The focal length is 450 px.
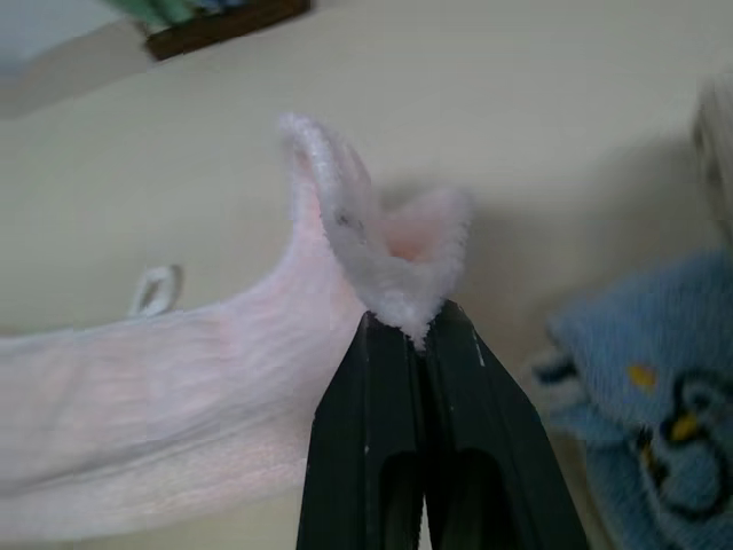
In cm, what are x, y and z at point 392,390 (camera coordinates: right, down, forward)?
(0.5, 1.7, 6.5)

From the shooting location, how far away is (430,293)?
7.7 cm

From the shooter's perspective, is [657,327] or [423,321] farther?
[657,327]

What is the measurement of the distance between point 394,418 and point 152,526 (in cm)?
15.9

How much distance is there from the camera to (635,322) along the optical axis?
0.385 ft

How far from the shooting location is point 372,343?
0.072 metres

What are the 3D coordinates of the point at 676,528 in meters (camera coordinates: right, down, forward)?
(0.072, 0.058, 0.102)

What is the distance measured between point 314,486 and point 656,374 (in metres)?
0.096

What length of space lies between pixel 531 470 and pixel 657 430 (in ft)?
0.230

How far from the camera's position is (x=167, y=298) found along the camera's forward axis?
0.820 ft

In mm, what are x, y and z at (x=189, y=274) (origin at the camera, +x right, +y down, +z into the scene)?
(-96, 0, 253)

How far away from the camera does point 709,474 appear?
3.97 inches

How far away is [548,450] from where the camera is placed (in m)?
0.061

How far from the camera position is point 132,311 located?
25.6cm

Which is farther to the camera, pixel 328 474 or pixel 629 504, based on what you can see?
pixel 629 504

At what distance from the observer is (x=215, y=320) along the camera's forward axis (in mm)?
217

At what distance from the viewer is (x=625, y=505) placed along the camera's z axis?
4.49 inches

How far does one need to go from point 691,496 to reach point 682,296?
48mm

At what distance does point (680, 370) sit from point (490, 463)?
8.0 cm

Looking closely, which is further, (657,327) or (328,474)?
(657,327)
